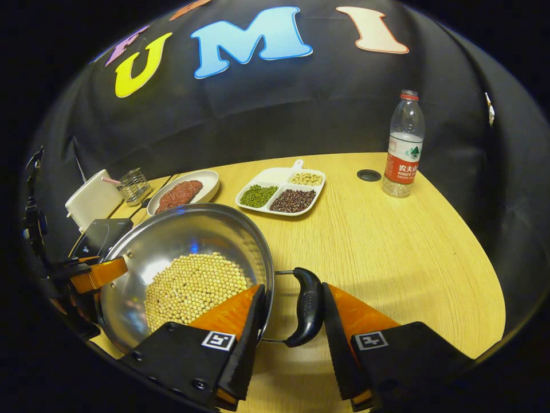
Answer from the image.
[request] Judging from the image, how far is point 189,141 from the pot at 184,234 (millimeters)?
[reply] Roughly 474 mm in a straight line.
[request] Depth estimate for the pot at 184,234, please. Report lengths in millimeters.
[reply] The pot at 184,234 sits about 257 mm away.
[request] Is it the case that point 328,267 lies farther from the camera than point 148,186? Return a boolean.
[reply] False
